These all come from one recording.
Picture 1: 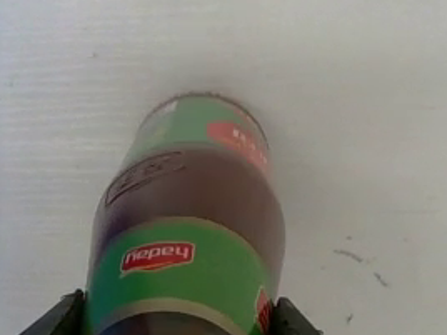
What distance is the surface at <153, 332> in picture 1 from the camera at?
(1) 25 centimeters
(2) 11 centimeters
(2)

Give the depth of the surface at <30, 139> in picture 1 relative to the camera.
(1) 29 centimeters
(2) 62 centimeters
(1)

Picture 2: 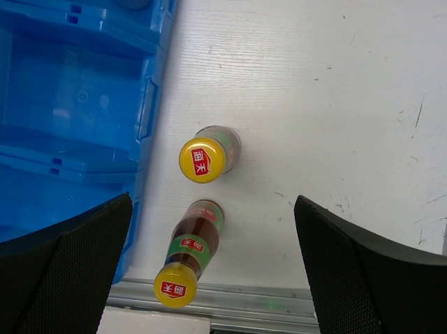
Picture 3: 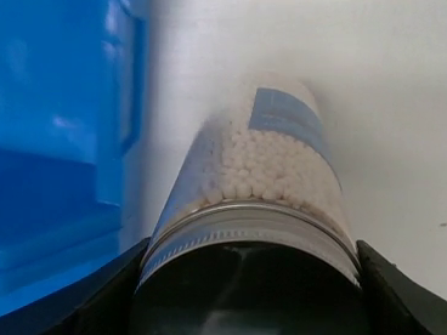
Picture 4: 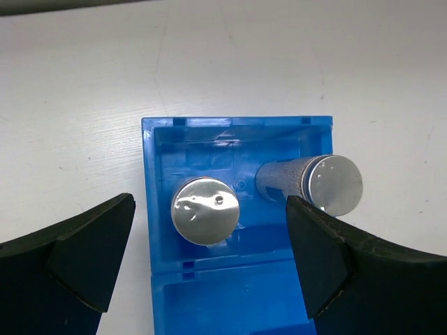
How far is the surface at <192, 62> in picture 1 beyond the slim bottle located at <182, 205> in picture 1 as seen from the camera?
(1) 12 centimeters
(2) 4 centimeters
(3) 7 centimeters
(1)

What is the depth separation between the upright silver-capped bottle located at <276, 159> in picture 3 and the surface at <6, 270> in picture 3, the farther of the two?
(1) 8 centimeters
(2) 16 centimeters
(1)

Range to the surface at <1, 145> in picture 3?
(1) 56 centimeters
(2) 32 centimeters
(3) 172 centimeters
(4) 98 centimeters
(2)

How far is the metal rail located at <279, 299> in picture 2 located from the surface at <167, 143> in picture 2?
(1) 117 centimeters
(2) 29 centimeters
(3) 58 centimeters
(2)

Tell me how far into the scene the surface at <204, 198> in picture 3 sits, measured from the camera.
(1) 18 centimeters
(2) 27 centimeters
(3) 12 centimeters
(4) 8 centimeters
(3)

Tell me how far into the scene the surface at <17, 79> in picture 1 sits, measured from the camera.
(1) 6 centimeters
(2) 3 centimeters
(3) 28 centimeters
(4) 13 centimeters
(3)

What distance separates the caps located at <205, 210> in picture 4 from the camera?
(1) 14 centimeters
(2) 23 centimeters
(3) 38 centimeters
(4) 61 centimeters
(2)

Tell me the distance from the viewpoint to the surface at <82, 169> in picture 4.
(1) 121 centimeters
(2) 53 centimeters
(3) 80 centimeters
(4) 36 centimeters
(4)

